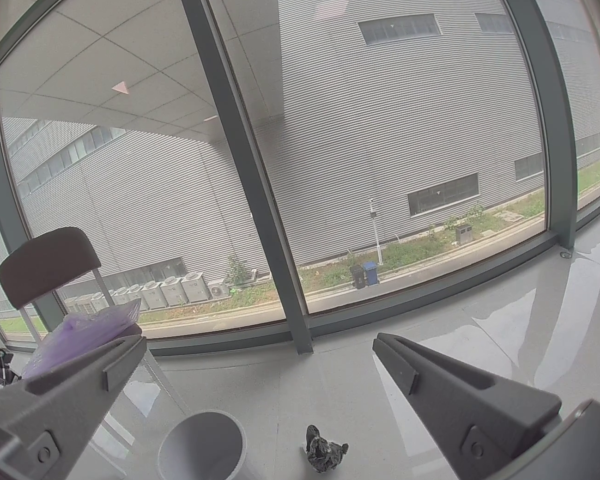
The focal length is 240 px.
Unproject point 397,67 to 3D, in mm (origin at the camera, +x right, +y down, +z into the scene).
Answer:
(395, -629, 756)

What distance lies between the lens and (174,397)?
25.33 inches

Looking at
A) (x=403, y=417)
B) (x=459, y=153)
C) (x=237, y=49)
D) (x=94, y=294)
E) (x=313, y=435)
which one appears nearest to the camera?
(x=313, y=435)

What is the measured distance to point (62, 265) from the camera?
0.61 meters

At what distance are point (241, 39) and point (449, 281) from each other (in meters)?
1.29

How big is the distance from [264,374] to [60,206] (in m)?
1.31

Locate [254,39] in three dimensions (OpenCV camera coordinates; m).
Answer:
(-0.138, -0.724, 0.687)

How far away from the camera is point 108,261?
3.170ft

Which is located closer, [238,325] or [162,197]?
[162,197]

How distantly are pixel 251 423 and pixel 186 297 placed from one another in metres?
0.63

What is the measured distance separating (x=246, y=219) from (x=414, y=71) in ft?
2.88

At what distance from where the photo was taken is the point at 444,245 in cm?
99.4

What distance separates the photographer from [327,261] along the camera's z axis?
99.4 cm

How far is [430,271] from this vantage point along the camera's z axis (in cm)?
103.1

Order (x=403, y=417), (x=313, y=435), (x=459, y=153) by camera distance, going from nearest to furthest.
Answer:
(x=313, y=435) < (x=403, y=417) < (x=459, y=153)

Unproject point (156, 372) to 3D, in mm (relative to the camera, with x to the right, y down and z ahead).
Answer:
(-418, 417, 598)

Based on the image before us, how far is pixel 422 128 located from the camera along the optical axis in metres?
0.84

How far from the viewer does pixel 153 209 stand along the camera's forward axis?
0.90 metres

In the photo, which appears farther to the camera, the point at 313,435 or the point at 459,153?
the point at 459,153

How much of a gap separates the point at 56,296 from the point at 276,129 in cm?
165.1

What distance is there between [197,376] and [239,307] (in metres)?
0.37

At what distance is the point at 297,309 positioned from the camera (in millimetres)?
872

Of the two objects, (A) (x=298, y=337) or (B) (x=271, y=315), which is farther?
(B) (x=271, y=315)
